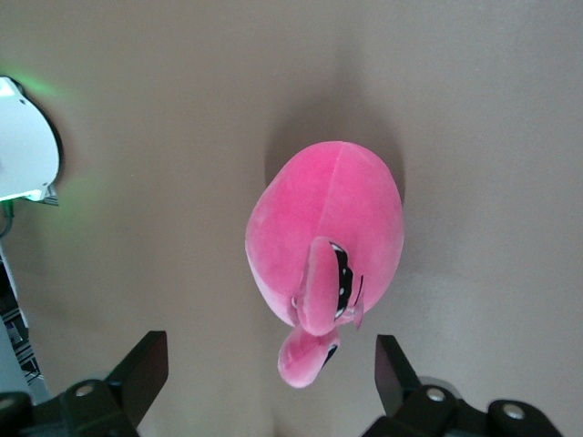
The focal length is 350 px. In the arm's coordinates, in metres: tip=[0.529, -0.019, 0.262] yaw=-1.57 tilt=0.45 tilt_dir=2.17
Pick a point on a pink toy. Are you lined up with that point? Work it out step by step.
Pink toy: pixel (324, 234)
Spot straight below the gripper: (318, 284)
Offset right in the image: about -0.008 m
Offset up in the image: about 0.018 m
Image right, in the arm's axes = (cos(yaw), sin(yaw)) = (cos(-1.57), sin(-1.57)) = (0.001, -1.000)
Image up, in the arm's axes = (-sin(yaw), cos(yaw)) = (1.000, 0.001)
Move = offset right * image right + offset up * image up = -0.008 * (0.001, -1.000) + 0.018 * (1.000, 0.001) = (0.018, 0.008) m
New position = tip + move = (0.529, -0.019) + (0.018, 0.008) = (0.547, -0.011) m
Length of the move = sqrt(0.018^2 + 0.008^2) = 0.01970 m
Lined up (within 0.02 m)? 0.01970 < 0.02, so yes
